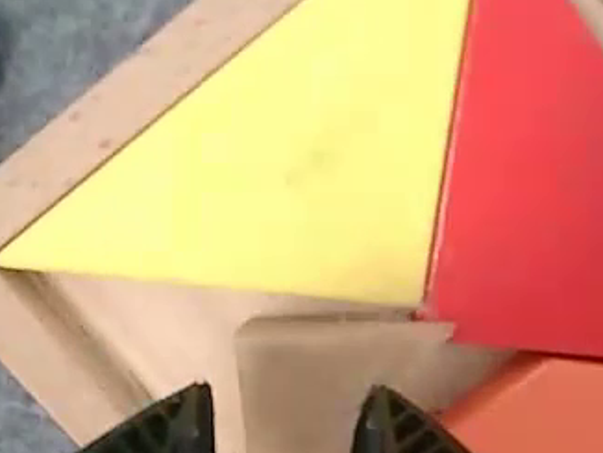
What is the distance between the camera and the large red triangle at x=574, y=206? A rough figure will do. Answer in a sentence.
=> I'd say 0.14 m.
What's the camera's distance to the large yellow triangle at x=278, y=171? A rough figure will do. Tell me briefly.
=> Estimated at 0.14 m.
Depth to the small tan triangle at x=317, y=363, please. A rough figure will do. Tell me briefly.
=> Somewhere near 0.14 m.
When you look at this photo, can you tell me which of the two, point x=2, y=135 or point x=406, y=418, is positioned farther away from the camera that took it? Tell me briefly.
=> Point x=2, y=135, I'd say.
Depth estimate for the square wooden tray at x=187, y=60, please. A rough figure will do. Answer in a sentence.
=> It's 0.13 m away.
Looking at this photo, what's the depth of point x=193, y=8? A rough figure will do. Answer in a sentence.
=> The depth is 0.13 m.
